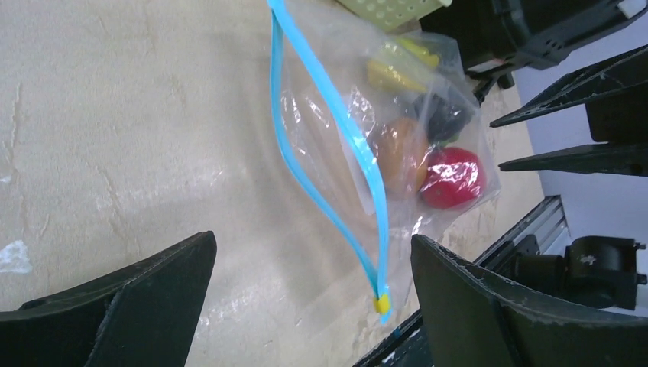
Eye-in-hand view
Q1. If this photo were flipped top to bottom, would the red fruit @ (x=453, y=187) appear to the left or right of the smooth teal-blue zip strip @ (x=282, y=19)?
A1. Right.

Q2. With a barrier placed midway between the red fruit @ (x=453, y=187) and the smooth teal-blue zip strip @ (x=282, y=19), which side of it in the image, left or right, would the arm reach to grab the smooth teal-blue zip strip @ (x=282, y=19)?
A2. Left.

